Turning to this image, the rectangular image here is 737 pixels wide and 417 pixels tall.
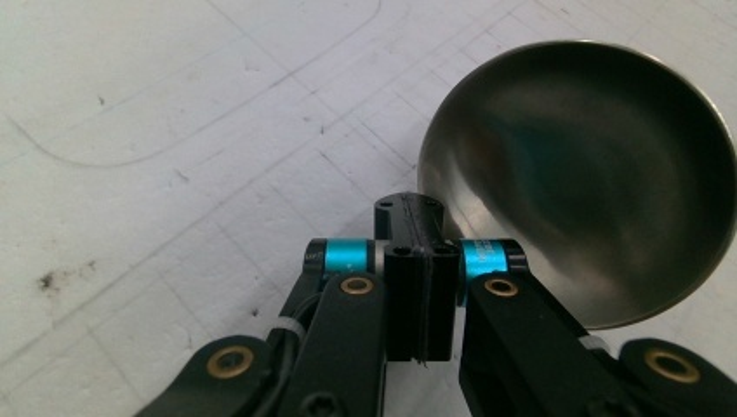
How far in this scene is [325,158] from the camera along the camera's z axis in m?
0.122

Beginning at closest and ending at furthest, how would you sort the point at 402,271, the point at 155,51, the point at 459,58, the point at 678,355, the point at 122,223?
the point at 678,355
the point at 402,271
the point at 122,223
the point at 155,51
the point at 459,58

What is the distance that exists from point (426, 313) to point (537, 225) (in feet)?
0.138

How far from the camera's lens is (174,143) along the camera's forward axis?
117 millimetres

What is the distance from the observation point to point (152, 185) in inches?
4.32

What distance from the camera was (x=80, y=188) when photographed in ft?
0.348

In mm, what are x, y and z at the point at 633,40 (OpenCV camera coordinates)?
(125, -78, 175)

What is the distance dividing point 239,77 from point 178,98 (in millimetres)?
21

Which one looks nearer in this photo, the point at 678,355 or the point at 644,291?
the point at 678,355

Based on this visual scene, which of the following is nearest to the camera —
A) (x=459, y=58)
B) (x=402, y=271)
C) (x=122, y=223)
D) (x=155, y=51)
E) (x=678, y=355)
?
(x=678, y=355)

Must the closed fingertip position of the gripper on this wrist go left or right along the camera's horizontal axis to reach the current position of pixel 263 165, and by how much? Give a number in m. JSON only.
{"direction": "left", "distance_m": 0.043}

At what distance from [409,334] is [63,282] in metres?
0.089

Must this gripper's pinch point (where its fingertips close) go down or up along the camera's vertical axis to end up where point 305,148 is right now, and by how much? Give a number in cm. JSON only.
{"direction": "up", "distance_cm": 2.6}

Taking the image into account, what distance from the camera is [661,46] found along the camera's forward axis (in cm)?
17.6

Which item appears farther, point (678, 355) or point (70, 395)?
point (70, 395)

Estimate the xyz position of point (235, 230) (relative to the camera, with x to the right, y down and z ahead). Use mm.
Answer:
(-38, 7, 108)

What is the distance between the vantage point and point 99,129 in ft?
0.377

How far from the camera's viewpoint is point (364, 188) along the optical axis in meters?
0.120

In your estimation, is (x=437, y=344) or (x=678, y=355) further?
(x=437, y=344)

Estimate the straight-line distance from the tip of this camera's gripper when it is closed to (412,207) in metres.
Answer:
0.027

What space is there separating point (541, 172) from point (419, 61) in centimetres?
7.7

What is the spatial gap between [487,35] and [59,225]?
0.167 meters

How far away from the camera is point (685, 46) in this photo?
179 millimetres

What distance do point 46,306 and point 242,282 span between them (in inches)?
1.85

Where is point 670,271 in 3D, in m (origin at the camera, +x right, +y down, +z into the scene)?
(0.066, 0.014, 0.082)

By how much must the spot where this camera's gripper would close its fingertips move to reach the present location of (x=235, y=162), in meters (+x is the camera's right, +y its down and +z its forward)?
(-0.052, -0.020, 0.004)

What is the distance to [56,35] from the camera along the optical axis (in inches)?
5.01
